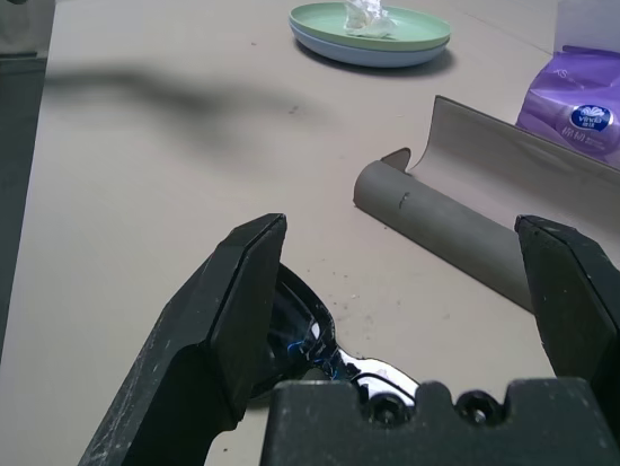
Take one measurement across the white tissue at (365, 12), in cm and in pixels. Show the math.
Actual size ≈ 4.8 cm
Edges: (346, 12), (387, 14)
Size in pixels = sqrt((387 - 346)^2 + (14 - 12)^2) = 41 px
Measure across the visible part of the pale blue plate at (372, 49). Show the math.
Actual size ≈ 14.6 cm
Edges: (299, 40), (433, 58)
Size in pixels = sqrt((433 - 299)^2 + (58 - 40)^2) = 135 px
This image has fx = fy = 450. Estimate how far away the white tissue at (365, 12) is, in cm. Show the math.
Distance from the camera = focal length * actual size / size in pixels = 450 * 4.8 / 41 = 52.7 cm
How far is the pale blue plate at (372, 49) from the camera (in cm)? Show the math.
Distance from the camera = focal length * actual size / size in pixels = 450 * 14.6 / 135 = 48.7 cm
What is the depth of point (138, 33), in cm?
48.1
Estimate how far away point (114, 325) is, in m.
0.19
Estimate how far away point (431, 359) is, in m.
0.20
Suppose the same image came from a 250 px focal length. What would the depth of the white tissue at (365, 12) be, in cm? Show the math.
Distance from the camera = focal length * actual size / size in pixels = 250 * 4.8 / 41 = 29.3 cm
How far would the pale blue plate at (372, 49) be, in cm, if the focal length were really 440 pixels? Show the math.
Distance from the camera = focal length * actual size / size in pixels = 440 * 14.6 / 135 = 47.6 cm
